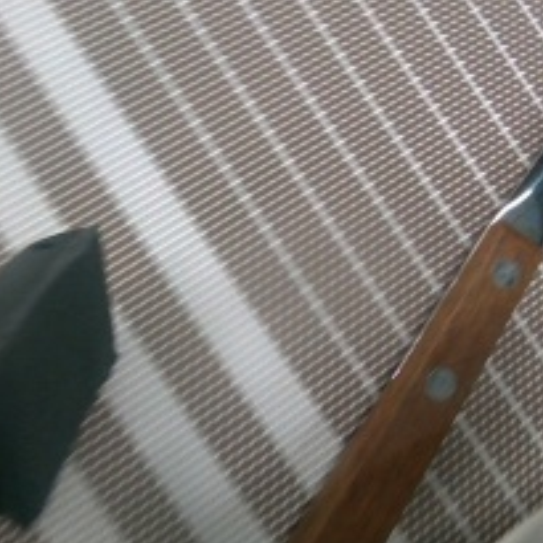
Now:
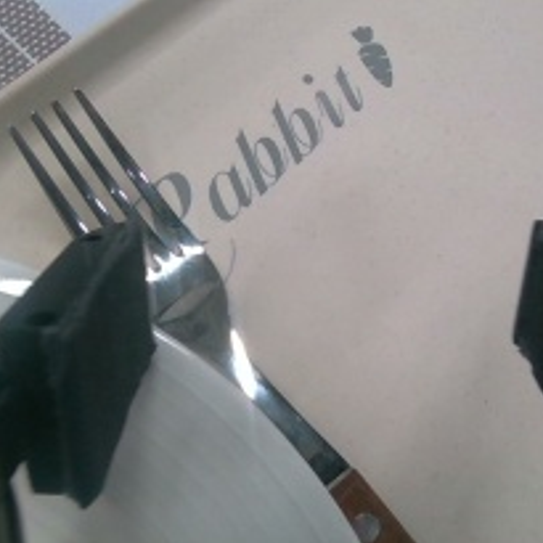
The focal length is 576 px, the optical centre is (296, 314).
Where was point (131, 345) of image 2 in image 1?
on the gripper
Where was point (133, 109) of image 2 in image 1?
out of view
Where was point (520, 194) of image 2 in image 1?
out of view
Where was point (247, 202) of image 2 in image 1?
out of view
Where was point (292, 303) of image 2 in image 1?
out of view
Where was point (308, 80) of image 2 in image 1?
out of view
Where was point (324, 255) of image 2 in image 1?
out of view
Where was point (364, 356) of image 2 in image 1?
out of view
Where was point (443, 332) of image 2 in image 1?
out of view
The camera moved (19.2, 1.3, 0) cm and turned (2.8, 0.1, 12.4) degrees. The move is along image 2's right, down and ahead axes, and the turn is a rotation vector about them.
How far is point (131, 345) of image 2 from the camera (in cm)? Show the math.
In image 1: it moves with the camera, so can't triangulate
Depth ≈ 9.2 cm
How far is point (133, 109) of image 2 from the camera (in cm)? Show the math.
In image 1: out of view, so can't triangulate
Depth ≈ 14.9 cm
